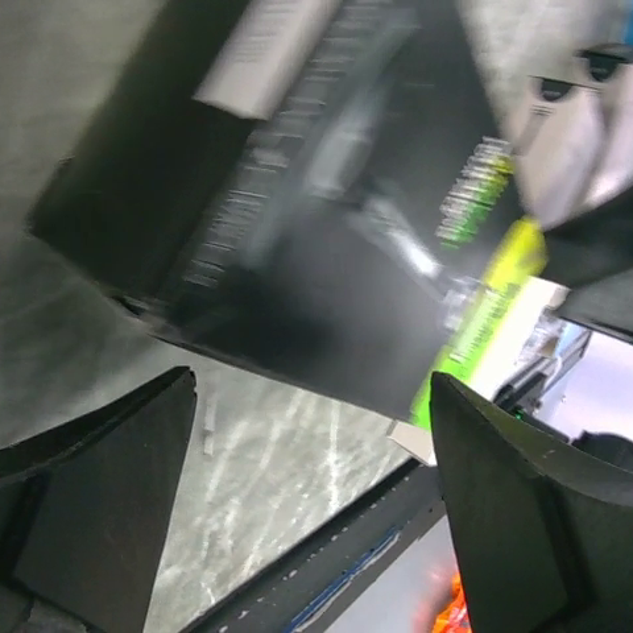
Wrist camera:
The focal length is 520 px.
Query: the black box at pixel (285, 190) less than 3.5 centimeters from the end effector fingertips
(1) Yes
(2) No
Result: 2
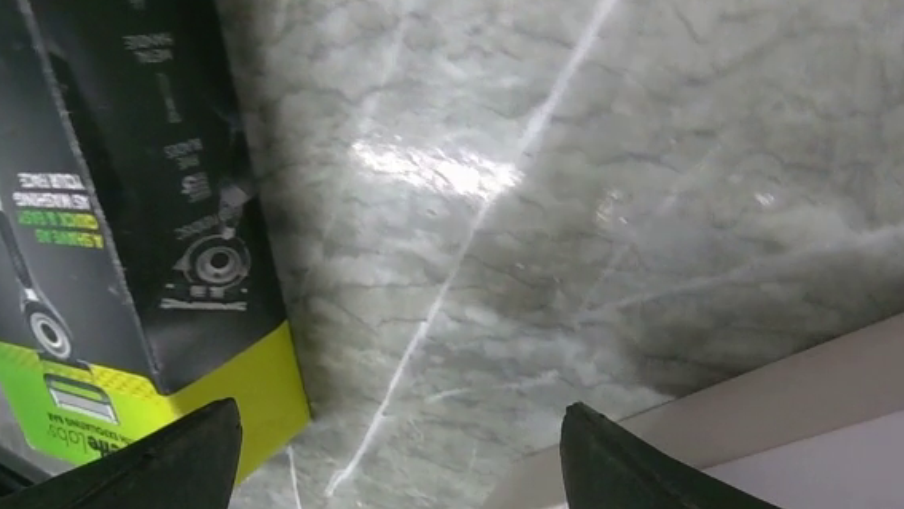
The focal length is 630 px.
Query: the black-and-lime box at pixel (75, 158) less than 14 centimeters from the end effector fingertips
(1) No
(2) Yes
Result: 2
